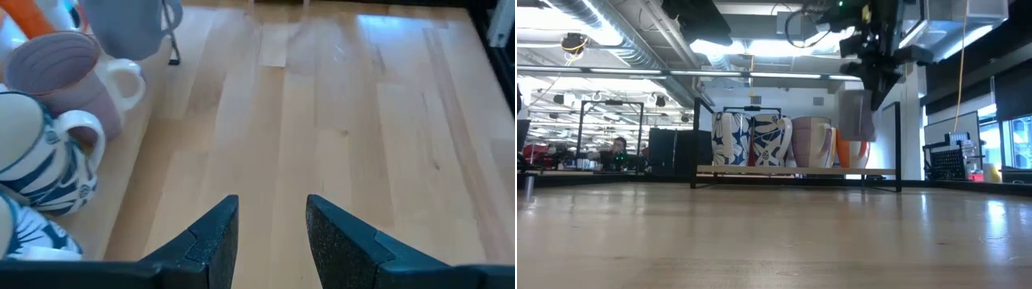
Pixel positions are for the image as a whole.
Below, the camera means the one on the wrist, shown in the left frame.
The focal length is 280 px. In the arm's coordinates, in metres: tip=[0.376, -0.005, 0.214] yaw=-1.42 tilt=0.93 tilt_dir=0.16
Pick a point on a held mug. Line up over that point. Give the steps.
Held mug: at (133, 21)
Spot straight below the gripper: (258, 288)
Offset right in the image ≈ -0.135 m
Offset up in the image ≈ 0.248 m
Image right, in the arm's axes = (cos(yaw), sin(yaw)) = (cos(-1.42), sin(-1.42)) = (0.150, -0.989)
Image up, in the arm's axes = (-sin(yaw), cos(yaw)) = (0.989, 0.150)
Move = offset right · image right + offset up · image up = -0.135 · (0.150, -0.989) + 0.248 · (0.989, 0.150) = (0.225, 0.171) m
Goal = tip + move = (0.376, -0.005) + (0.225, 0.171) = (0.601, 0.166) m
Distance to move = √(0.225² + 0.171²) = 0.283 m
Lined up before moving (within 0.02 m)? 0.283 ≥ 0.02, so no
